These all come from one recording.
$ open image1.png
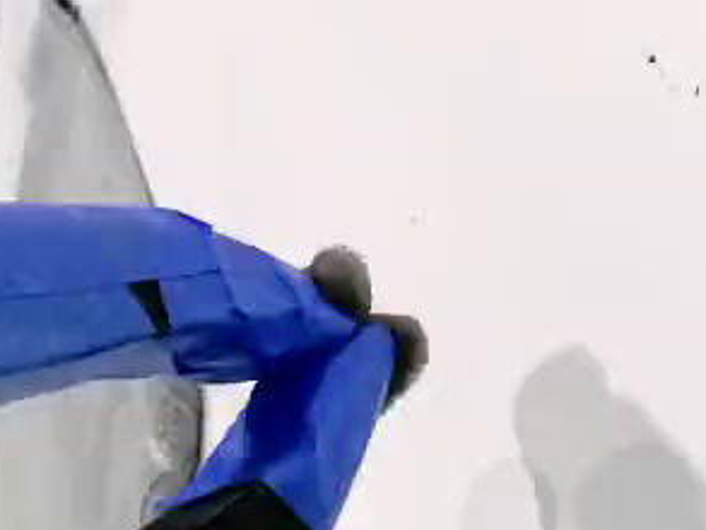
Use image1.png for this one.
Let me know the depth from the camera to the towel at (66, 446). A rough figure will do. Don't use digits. three hundred seventy-three millimetres
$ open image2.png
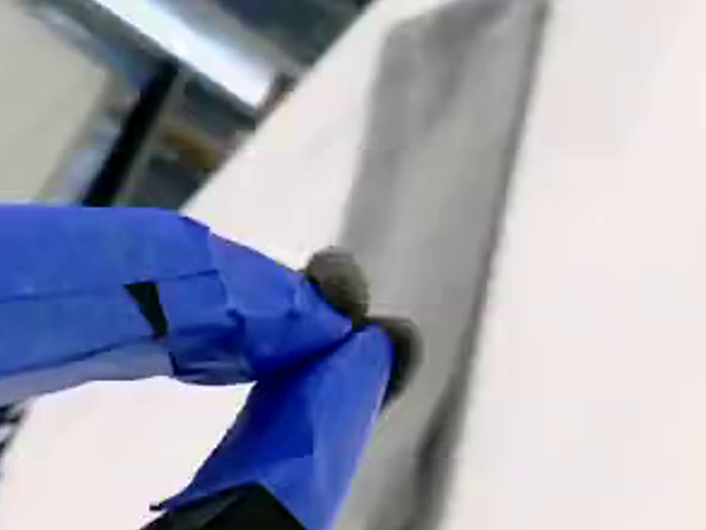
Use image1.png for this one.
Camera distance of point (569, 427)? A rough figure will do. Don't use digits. one hundred fifty millimetres
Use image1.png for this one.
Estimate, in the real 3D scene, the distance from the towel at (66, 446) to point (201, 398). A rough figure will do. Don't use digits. one hundred five millimetres
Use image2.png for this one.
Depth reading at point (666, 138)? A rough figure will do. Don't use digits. two hundred fifty-three millimetres
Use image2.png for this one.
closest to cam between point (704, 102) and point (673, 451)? point (673, 451)
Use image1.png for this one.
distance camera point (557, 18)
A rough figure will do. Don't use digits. one hundred sixty-one millimetres
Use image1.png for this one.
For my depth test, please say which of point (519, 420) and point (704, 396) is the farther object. point (519, 420)
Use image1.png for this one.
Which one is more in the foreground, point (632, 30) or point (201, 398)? point (632, 30)
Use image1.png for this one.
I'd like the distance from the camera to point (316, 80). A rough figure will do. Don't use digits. two hundred thirty-six millimetres
